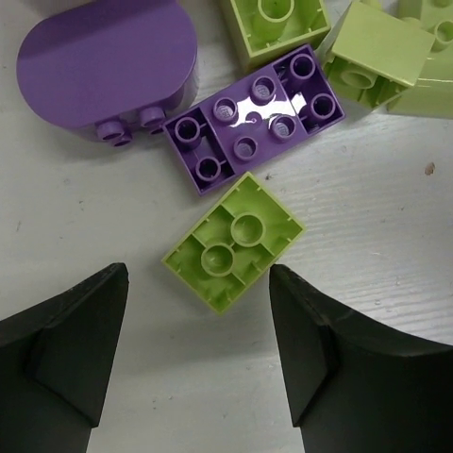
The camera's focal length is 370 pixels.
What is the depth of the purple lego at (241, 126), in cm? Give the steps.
Real span: about 6.3 cm
Endpoints: (181, 160), (326, 80)
Span in pixels = sqrt((326 - 181)^2 + (160 - 80)^2) = 166 px
Depth = focal length * real span / span in pixels = 370 * 6.3 / 166 = 14.0 cm
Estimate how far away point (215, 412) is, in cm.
17.1
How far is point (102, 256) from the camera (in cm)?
16.5
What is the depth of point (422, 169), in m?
0.163
